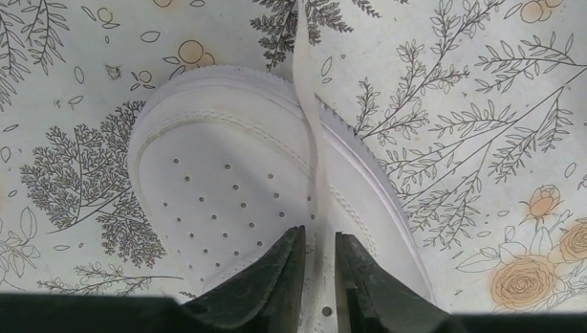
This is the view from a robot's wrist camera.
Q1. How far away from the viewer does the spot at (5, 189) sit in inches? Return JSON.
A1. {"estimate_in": 8.7}

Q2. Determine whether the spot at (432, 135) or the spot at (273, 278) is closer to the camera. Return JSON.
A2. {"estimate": "spot at (273, 278)"}

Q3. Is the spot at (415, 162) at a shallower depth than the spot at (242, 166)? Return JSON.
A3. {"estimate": false}

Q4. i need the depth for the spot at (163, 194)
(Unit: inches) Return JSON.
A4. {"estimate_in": 6.1}

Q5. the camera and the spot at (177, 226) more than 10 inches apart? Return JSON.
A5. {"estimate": false}

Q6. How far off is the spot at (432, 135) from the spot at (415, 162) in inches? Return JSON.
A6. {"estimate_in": 0.6}

